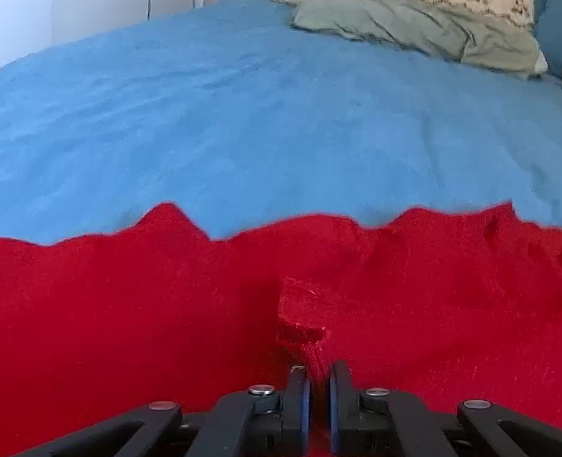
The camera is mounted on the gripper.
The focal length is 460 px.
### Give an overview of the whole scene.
A dark gripper at the bottom pinches a fold of red fabric that fills the lower half of the view. Behind it is a wide blue cloth surface that looks like a bed. A grey-green piece of fabric, possibly a pillow, and something patterned lie at the top right.

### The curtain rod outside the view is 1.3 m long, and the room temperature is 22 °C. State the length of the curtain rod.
The curtain rod is 1.3 m long.

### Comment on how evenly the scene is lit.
The lighting is soft and fairly even, with no harsh shadows.

### Please tell me the depth of the blue bedsheet at pixel 266,128 as seen from the camera. Measure in metres.
Approx. 0.413 m.

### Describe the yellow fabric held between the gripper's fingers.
The fabric is red, not yellow.

